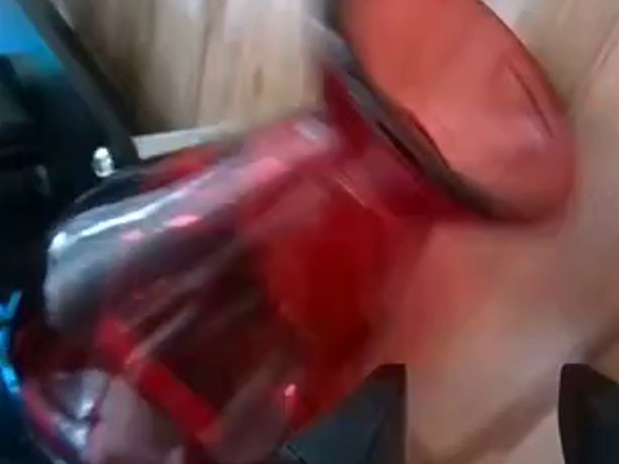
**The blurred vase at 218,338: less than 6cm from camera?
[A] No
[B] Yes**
A

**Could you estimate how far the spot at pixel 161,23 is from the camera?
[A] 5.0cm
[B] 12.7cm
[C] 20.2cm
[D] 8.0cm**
C

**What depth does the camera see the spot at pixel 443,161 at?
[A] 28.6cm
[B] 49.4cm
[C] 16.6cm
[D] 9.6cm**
D

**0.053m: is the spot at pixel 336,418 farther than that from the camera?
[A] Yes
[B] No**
A

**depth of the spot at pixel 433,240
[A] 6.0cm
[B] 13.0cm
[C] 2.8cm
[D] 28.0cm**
B

